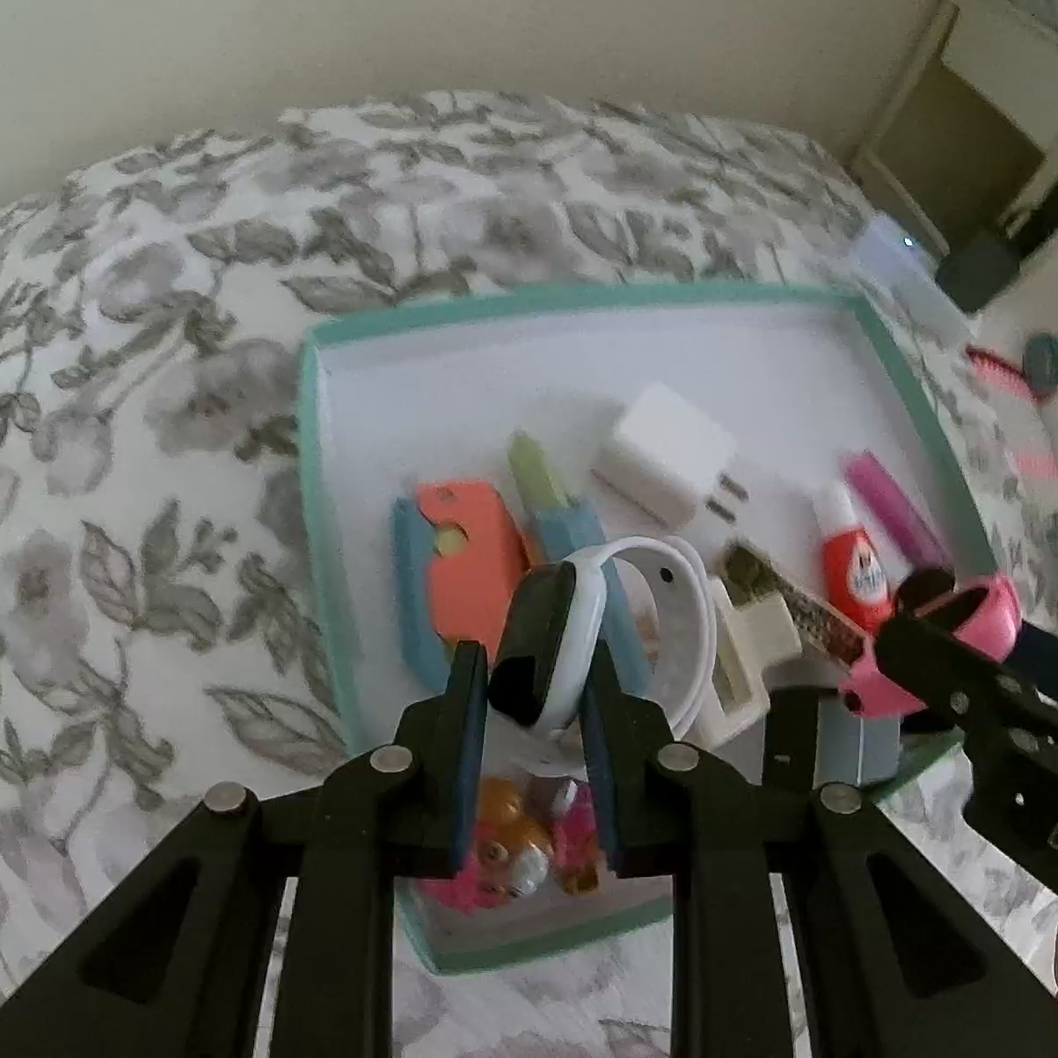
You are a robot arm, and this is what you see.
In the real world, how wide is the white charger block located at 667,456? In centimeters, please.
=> 4.3
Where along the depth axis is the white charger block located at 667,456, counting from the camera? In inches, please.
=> 7.4
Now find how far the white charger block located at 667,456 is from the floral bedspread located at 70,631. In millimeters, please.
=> 251
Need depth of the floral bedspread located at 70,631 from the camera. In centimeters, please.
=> 16.2
